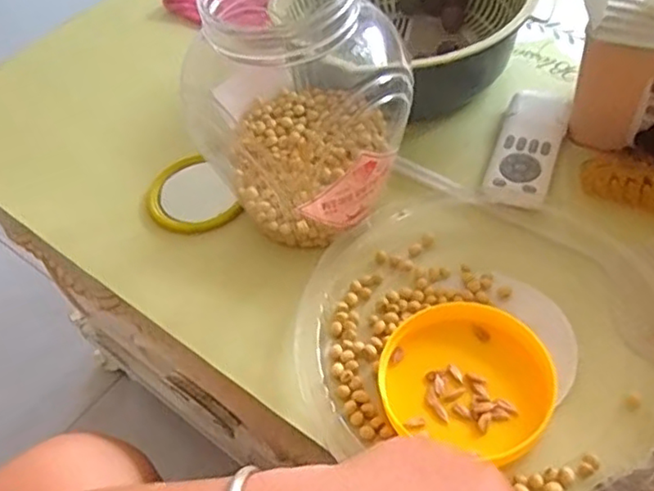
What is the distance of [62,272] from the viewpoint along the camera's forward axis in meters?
0.544

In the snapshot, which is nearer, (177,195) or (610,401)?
(610,401)

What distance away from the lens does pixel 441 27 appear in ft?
2.040

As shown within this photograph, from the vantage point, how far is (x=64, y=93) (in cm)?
59.1

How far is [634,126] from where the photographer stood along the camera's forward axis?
470 millimetres

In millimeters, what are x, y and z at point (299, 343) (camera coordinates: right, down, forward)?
(-18, 64, 414)

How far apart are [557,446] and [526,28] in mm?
415

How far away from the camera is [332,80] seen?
18.95 inches

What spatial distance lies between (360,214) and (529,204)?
125 mm

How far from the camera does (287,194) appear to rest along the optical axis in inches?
18.63

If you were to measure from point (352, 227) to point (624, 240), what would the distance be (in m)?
0.191

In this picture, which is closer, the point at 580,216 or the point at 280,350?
the point at 280,350

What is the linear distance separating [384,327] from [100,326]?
0.573m

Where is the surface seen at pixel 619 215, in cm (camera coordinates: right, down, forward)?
(21.0, -2.2, 45.9)

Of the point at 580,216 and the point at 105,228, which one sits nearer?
the point at 580,216

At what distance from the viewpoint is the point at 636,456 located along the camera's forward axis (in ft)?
1.150

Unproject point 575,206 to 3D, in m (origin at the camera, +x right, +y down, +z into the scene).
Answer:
(0.181, -0.028, 0.464)

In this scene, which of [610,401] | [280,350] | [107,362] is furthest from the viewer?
[107,362]

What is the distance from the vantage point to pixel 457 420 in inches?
14.37

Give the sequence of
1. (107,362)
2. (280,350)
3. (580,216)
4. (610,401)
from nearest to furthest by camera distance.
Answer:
1. (610,401)
2. (280,350)
3. (580,216)
4. (107,362)

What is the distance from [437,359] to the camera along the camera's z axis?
39.4 centimetres

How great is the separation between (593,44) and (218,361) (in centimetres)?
34.5

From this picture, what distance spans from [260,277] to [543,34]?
38.0 centimetres
